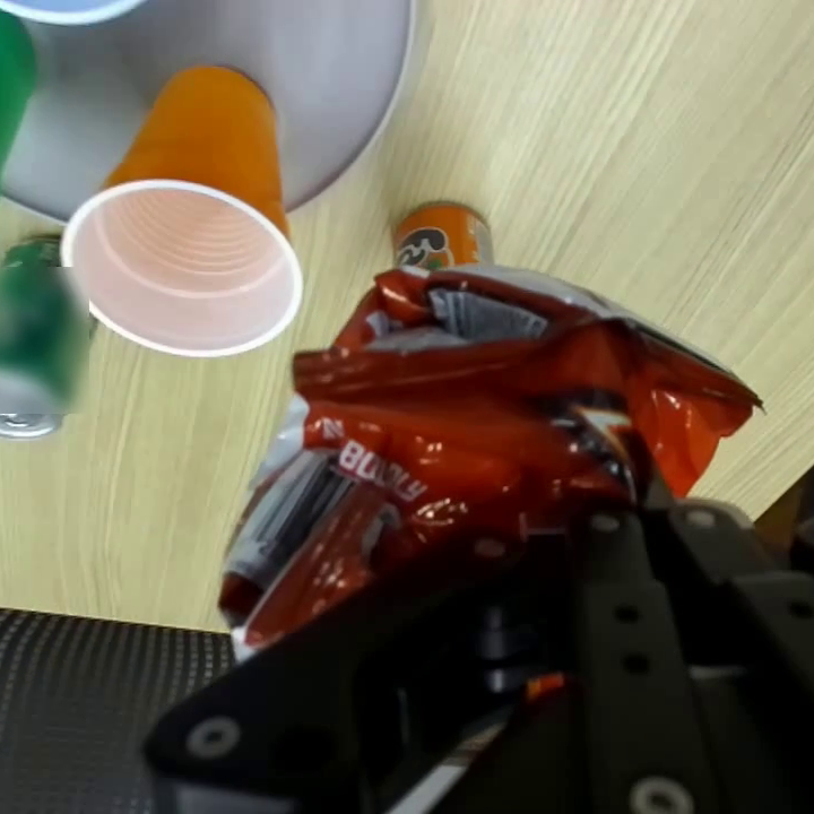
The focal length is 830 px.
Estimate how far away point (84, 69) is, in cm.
39.9
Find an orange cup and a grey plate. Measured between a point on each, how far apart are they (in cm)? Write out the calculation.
Orange cup: pixel (179, 256), depth ≈ 36.8 cm
Grey plate: pixel (319, 52), depth ≈ 39.4 cm
Offset across the image ≈ 11.7 cm
Depth offset = 39.4 − 36.8 = 2.6 cm
Straight-line distance = √(offset across the image² + depth offset²) = √(11.7² + 2.6²) = 12.0 cm
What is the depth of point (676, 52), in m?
0.398
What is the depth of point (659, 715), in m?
0.080
